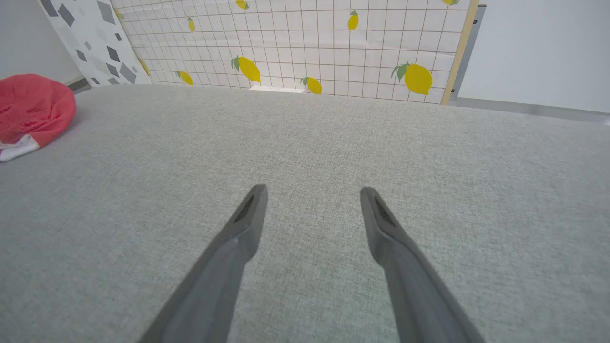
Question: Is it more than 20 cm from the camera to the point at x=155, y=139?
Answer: yes

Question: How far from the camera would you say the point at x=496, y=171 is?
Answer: roughly 17.1 cm

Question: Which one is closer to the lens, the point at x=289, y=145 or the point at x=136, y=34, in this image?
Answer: the point at x=289, y=145

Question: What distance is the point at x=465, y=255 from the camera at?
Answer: roughly 12.4 cm

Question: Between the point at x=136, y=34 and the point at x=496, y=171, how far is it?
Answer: roughly 126.9 cm

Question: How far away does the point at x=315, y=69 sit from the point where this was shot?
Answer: roughly 78.8 cm

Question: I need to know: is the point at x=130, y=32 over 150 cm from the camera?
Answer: no

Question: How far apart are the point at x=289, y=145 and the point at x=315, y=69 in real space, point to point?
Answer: roughly 65.7 cm

